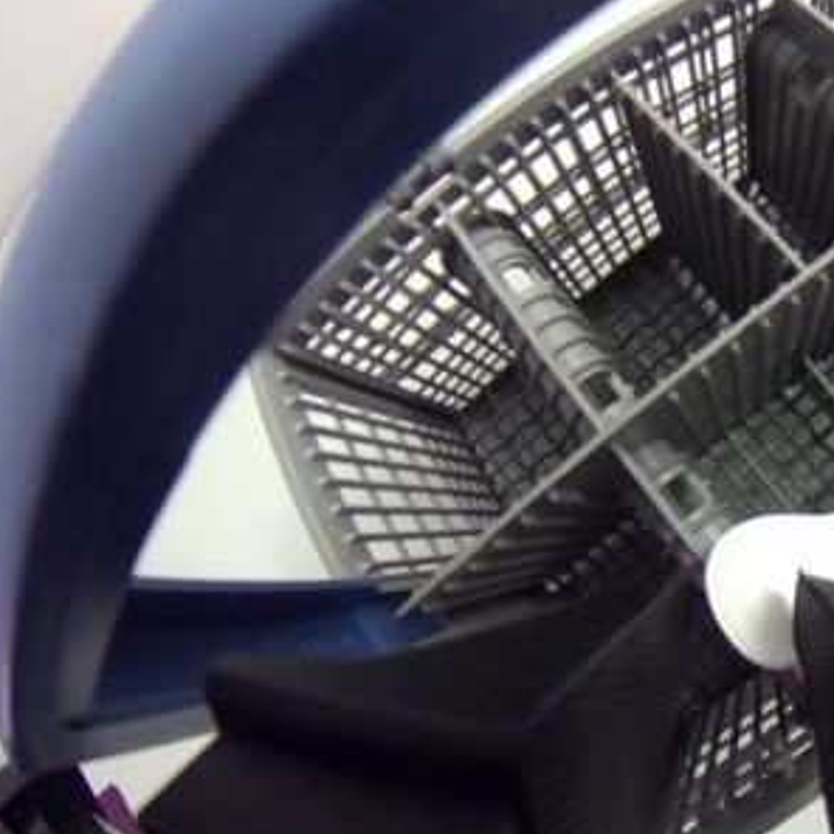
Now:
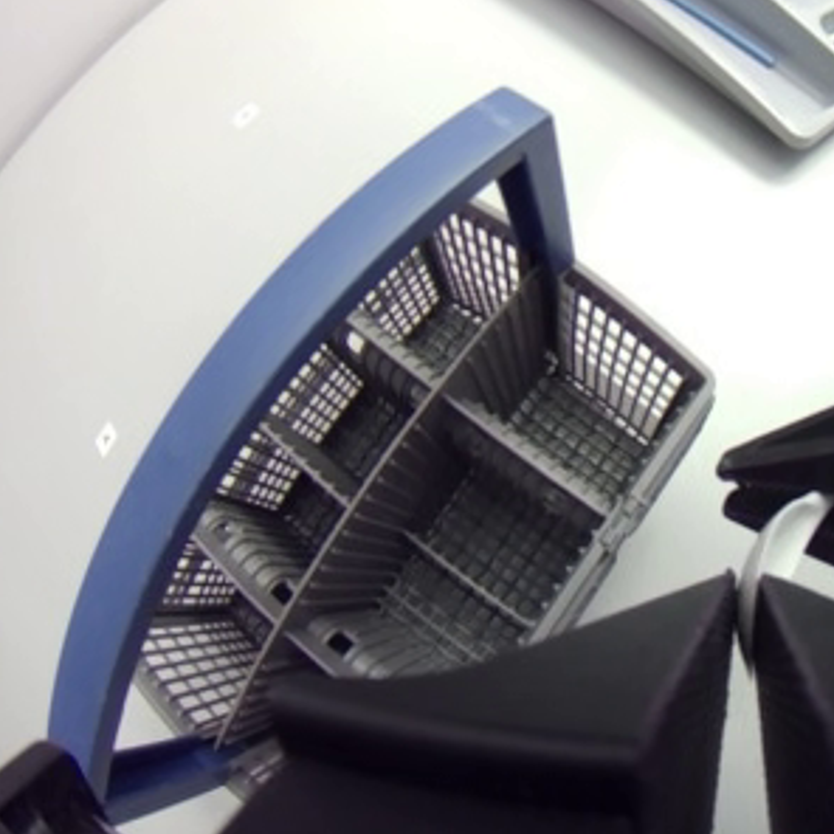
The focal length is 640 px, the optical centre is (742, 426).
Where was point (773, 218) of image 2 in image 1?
out of view
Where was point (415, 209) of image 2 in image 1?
out of view
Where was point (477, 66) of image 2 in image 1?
out of view
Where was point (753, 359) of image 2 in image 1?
out of view
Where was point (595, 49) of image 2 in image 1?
out of view
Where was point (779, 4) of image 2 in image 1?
out of view
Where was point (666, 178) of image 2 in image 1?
out of view
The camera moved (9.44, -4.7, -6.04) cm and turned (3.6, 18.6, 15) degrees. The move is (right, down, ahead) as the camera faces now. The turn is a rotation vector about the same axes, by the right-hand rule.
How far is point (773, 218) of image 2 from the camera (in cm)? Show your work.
Match in image 1: out of view, so can't triangulate
Depth ≈ 37.4 cm
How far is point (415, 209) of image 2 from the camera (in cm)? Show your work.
Match in image 1: out of view, so can't triangulate
Depth ≈ 10.6 cm
